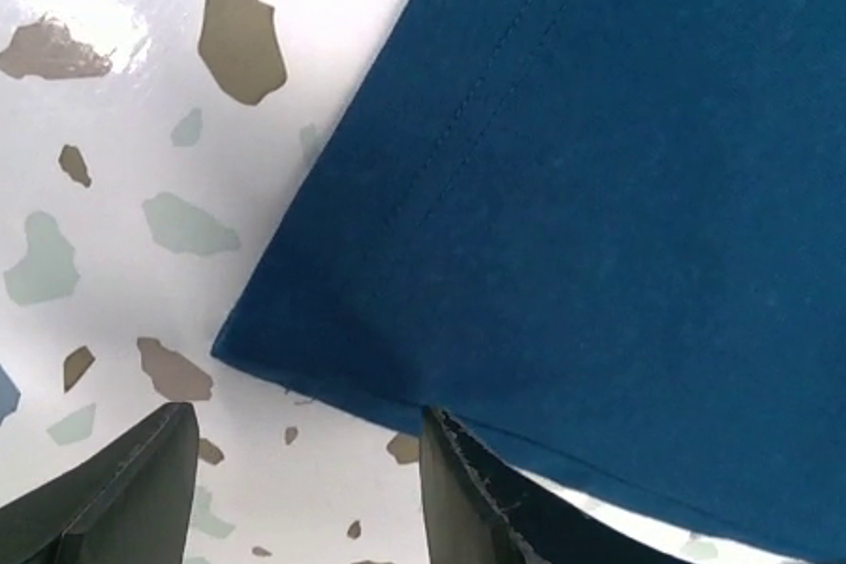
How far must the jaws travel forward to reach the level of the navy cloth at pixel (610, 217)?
Roughly 3.7 centimetres
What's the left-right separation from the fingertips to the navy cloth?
Right by 6.5 centimetres
